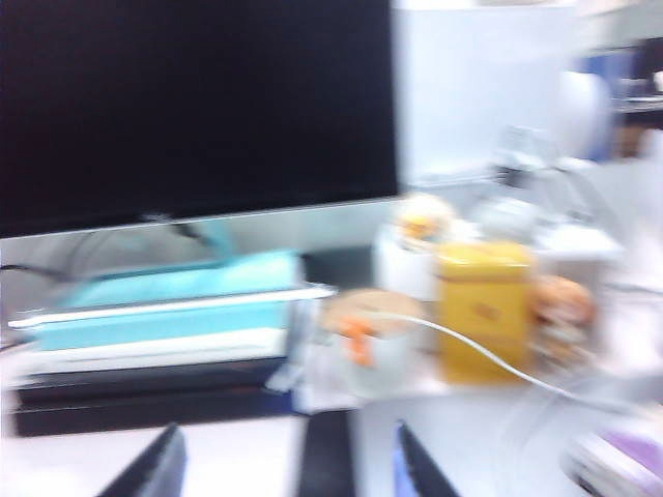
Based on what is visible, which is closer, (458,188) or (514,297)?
(514,297)

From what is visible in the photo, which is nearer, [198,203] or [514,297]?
[514,297]

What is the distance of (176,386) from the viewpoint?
45.8cm

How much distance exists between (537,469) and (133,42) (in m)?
0.508

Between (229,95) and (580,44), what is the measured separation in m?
0.508

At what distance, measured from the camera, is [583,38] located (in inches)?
26.40

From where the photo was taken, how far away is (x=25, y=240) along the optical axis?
0.682 m

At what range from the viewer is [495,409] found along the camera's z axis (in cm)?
39.6

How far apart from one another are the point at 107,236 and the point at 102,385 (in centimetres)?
27.6

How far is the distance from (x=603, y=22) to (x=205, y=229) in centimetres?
62.4

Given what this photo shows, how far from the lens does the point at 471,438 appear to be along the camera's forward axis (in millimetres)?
365

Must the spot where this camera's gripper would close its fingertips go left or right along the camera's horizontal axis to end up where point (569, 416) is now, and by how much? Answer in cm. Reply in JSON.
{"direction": "right", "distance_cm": 19.4}

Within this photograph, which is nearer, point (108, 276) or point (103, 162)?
point (103, 162)

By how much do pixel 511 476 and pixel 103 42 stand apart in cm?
51.8

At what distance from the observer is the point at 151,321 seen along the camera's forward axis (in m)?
0.475

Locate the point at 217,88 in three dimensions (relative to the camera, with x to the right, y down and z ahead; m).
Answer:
(-0.121, -0.160, 0.476)

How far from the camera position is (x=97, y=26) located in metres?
0.458

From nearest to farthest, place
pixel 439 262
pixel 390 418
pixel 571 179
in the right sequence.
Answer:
pixel 390 418
pixel 439 262
pixel 571 179

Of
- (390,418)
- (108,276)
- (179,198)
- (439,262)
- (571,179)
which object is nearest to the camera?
(390,418)

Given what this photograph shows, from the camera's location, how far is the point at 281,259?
0.612 m

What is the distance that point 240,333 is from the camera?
1.558ft

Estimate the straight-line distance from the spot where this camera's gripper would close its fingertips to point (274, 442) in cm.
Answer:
35.5

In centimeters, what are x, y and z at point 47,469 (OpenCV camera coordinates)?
(-25.5, 19.5, 41.3)

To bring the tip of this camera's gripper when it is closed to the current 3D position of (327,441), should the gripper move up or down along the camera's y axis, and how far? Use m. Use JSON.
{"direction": "down", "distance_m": 0.131}

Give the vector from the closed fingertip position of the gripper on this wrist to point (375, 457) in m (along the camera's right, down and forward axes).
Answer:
(0.038, 0.121, 0.261)

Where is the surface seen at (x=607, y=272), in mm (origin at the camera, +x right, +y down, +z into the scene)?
(267, 26, 468)

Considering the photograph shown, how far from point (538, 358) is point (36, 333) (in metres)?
0.501
